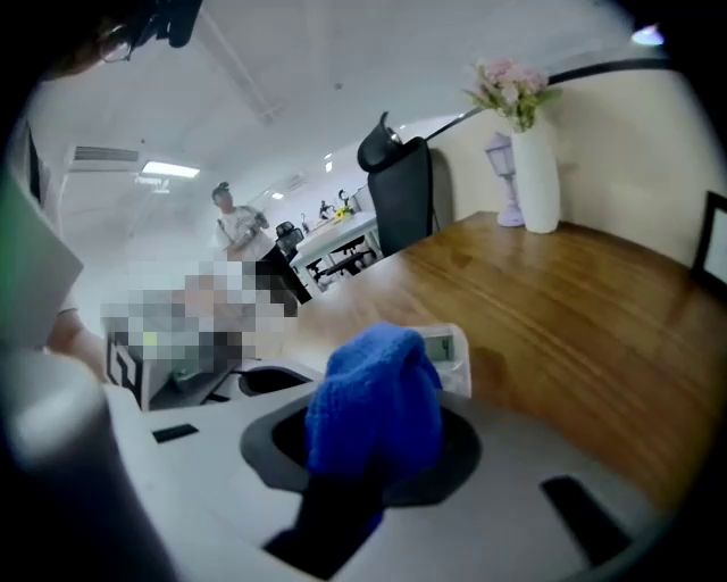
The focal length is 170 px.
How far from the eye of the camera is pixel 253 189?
300.3 cm

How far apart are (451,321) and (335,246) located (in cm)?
107.0

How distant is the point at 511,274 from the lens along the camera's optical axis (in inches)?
7.65

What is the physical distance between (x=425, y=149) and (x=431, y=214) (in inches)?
8.06

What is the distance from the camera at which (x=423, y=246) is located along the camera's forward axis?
1.319 feet

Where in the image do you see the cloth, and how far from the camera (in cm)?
[375, 397], 6.2 cm

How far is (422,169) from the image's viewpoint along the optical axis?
0.46m

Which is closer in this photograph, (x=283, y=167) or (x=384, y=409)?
(x=384, y=409)

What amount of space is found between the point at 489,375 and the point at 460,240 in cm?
30.3

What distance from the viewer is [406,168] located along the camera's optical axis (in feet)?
1.75

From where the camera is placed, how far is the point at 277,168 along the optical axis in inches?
113.63

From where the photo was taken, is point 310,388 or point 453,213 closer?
point 310,388

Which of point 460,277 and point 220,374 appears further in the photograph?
point 460,277

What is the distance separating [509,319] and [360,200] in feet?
7.46

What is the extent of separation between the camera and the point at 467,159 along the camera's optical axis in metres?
0.37

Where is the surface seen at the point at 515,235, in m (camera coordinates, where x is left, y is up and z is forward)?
(-0.284, 0.108, 0.255)

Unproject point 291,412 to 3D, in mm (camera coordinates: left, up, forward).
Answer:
(33, -52, 63)

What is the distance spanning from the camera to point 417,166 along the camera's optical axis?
468mm
